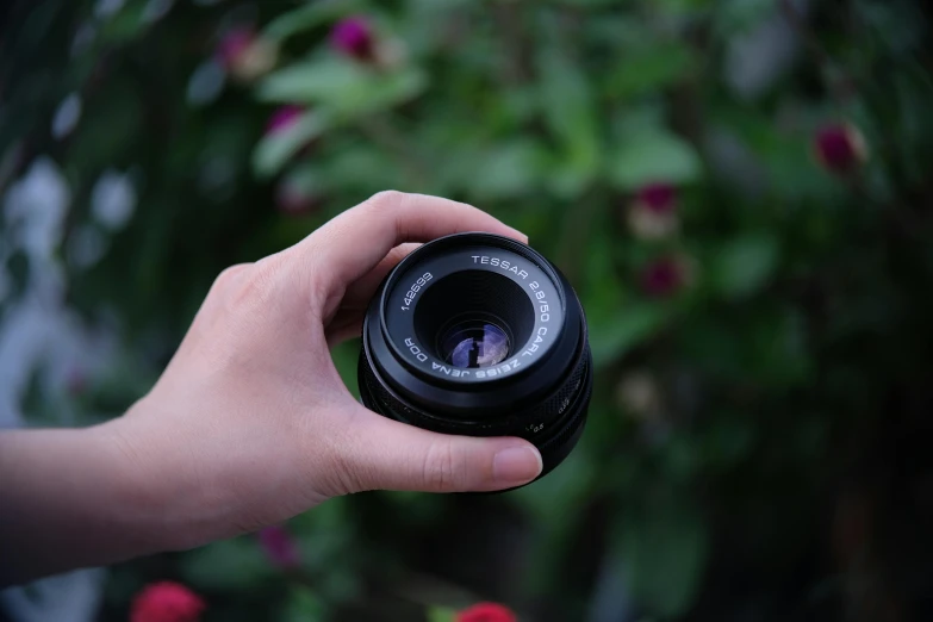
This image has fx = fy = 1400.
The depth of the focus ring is 14.7 inches.
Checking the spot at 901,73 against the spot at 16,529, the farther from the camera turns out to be the spot at 901,73.
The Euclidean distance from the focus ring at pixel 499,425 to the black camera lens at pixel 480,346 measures 1.5 inches.
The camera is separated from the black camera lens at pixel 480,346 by 15.9 inches.
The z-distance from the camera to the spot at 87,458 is 16.5 inches.
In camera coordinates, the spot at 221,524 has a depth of 16.4 inches.
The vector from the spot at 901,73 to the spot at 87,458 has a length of 13.0 inches.
